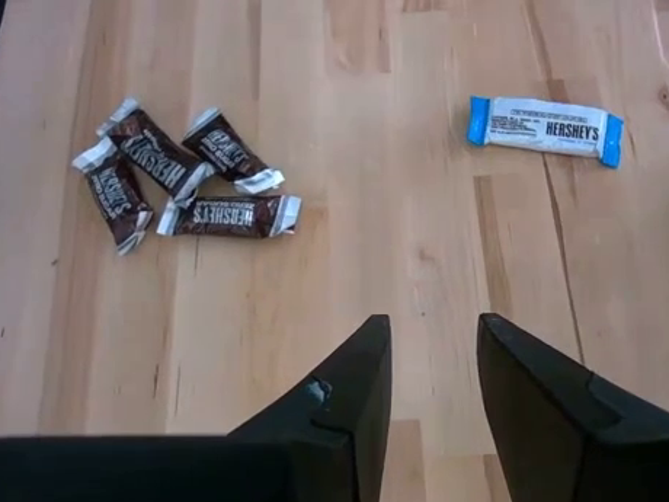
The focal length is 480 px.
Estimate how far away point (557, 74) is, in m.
0.305
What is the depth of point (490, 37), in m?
0.315
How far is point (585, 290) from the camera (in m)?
0.262
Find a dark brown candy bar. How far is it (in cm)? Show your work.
Location: (101, 162)
Edge pixels: (97, 205), (137, 184)
Size in pixels = √((137 - 97)² + (205 - 184)²) = 45 px
Actual size ≈ 2.5 cm
Depth = focal length × actual size / size in pixels = 480 × 2.5 / 45 = 26.7 cm
